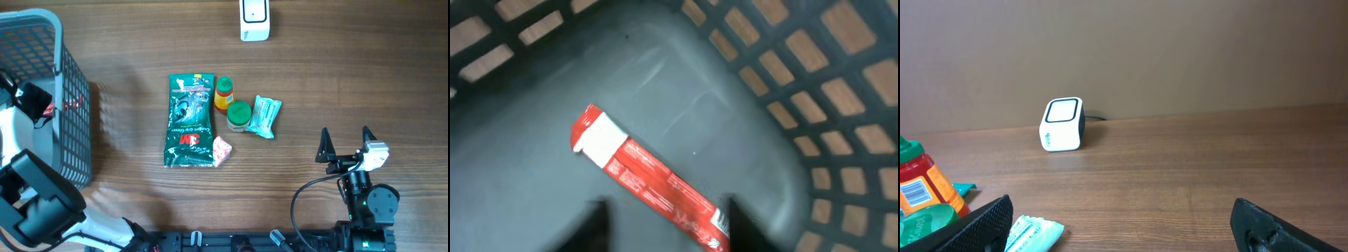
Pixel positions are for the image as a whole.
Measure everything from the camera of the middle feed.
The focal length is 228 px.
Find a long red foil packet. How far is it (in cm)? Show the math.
Pixel: (646, 178)
Opposite edges: (641, 199), (668, 167)
Apparent size = sqrt((668 - 641)^2 + (199 - 167)^2) = 42 px
Actual size ≈ 2.9 cm
Distance = focal length * actual size / apparent size = 228 * 2.9 / 42 = 15.7 cm
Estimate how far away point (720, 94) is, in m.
0.184
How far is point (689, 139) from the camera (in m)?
0.175
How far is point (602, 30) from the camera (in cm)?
16.5
